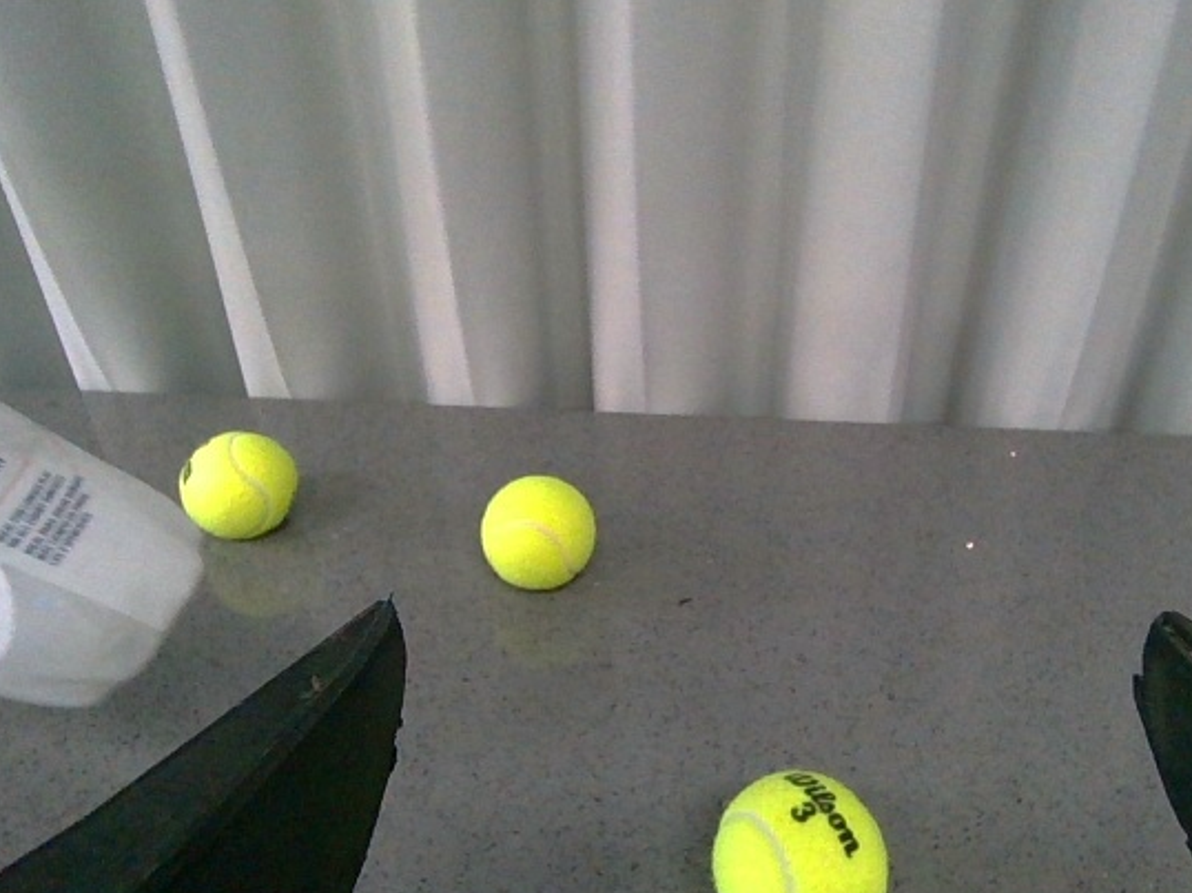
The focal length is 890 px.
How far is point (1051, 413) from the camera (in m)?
0.722
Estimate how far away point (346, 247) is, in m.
0.706
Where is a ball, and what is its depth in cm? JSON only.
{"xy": [796, 863], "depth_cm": 31.2}
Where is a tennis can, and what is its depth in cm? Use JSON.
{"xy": [67, 577], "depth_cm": 34.0}
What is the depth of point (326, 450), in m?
0.666
